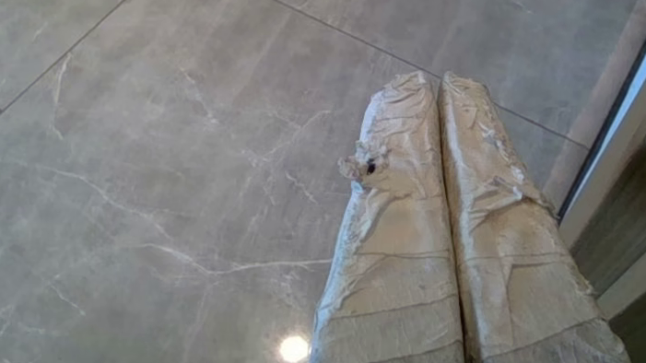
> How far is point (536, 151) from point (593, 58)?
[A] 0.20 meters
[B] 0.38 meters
[A]
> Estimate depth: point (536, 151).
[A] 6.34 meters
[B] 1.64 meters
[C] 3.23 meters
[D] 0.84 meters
[D]
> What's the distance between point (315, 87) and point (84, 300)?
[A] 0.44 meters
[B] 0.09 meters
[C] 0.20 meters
[A]
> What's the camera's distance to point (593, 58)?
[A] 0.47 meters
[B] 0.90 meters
[B]
